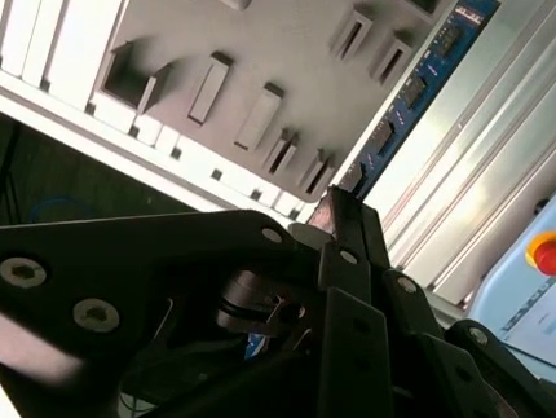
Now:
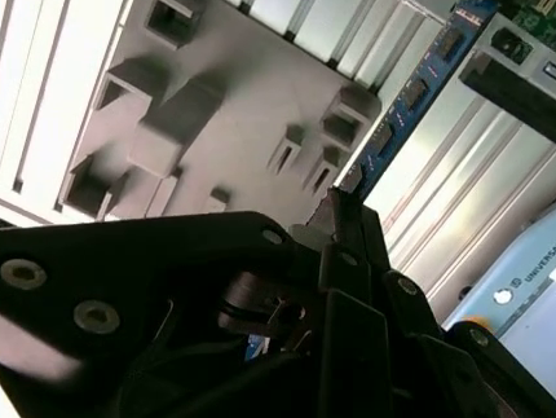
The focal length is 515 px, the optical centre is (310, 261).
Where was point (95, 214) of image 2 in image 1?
[135, 106]
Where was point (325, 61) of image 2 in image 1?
out of view
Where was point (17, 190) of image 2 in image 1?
[44, 90]
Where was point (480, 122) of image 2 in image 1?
out of view
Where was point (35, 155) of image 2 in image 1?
[66, 46]
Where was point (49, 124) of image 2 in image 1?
[84, 7]
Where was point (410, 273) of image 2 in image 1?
[478, 187]
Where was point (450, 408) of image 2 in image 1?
on the gripper
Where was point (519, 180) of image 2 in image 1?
out of view
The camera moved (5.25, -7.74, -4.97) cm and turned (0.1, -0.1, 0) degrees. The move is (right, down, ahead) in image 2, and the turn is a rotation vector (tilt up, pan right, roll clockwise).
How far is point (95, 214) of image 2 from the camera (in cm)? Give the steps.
In image 1: (135, 106)
Lens distortion: small
With the camera's turn undone = (135, 106) rotated by (-0.1, 0.1, 0) degrees = (136, 107)
Parallax in y = 107 - 214 = -107 px
Pixels from centre = 107 - 261 = -154 px
Depth = (focal length · move down - pixels from centre · move ahead) / parallax = (515 · (-7.74) - (-154) · (-4.97)) / (-107) = (-3986.1 - 765.38) / (-107) = -4751.48 / (-107) = 44.4 cm
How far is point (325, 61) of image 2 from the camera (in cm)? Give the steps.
In image 1: out of view, so can't triangulate
Depth ≈ 40.6 cm
